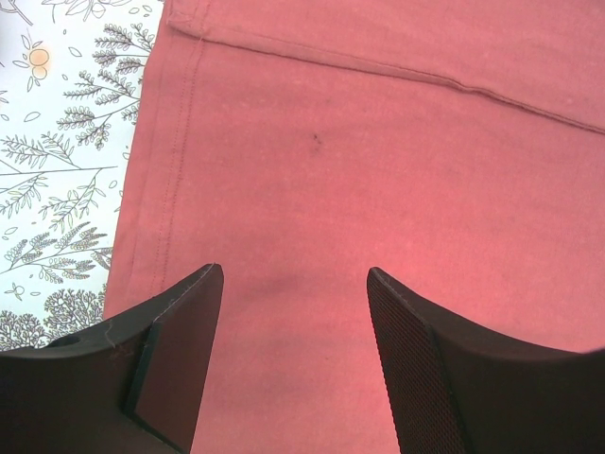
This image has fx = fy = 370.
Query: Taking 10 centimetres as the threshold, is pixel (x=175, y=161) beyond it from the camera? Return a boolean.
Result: True
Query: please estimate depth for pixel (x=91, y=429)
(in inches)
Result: Roughly 2.5 inches from the viewpoint.
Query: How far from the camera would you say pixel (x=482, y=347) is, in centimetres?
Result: Depth: 7.0 centimetres.
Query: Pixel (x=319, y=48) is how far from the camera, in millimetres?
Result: Roughly 232 millimetres.
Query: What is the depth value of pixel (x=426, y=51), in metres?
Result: It's 0.230 metres away.
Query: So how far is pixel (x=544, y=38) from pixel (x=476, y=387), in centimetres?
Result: Around 25.9 centimetres.
